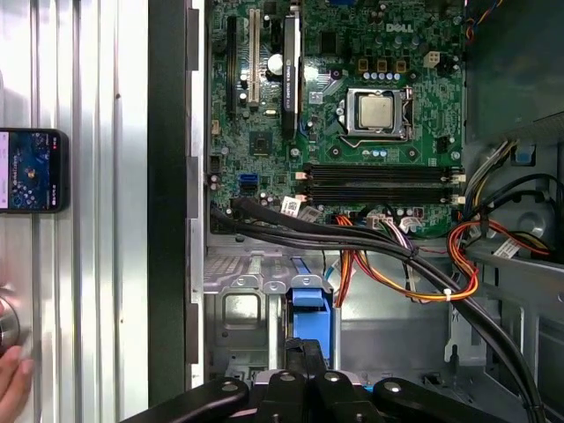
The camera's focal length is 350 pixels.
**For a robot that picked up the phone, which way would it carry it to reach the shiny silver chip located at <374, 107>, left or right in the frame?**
right

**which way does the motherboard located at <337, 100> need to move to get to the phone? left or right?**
left

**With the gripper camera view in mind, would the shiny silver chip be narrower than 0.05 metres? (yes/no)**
yes

